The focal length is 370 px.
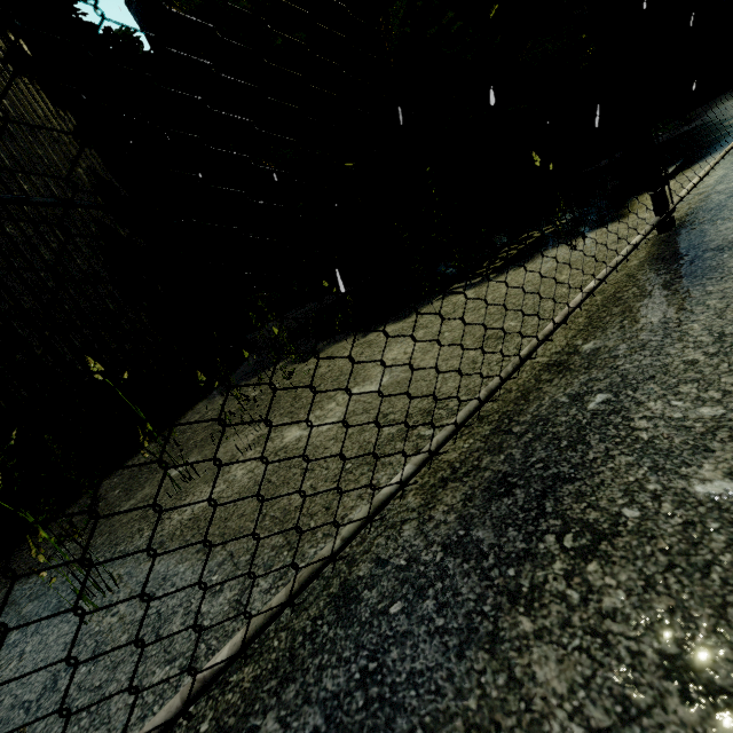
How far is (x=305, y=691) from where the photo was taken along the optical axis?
0.81m

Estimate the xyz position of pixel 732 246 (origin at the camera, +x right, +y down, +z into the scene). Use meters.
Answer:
(1.72, -0.56, 1.72)

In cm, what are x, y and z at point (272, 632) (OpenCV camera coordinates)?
(-26, 73, 100)

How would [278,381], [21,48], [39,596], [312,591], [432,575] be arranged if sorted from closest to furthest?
[432,575] → [312,591] → [39,596] → [278,381] → [21,48]

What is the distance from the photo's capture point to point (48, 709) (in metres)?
1.15

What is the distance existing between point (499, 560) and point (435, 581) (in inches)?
6.5

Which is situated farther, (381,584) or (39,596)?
(39,596)

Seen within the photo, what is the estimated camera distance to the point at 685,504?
80 centimetres

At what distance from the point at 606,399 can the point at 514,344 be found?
74 centimetres

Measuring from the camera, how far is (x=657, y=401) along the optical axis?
1091mm

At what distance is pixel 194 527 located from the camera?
70.3 inches

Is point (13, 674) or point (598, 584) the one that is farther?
point (13, 674)

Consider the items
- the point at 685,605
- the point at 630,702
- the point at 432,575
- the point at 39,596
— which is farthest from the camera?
the point at 39,596

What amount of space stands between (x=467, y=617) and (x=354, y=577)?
1.16 feet

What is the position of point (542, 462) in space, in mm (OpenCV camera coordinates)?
(519, 282, 1082)

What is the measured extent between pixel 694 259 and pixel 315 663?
230 centimetres

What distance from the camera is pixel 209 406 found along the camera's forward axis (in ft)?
15.0

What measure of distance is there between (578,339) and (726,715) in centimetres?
133

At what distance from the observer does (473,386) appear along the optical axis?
1.71m

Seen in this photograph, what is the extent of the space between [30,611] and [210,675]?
173cm

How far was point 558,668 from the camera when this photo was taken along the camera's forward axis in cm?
65

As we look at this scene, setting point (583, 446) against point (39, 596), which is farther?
point (39, 596)

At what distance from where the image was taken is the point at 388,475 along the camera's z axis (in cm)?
139
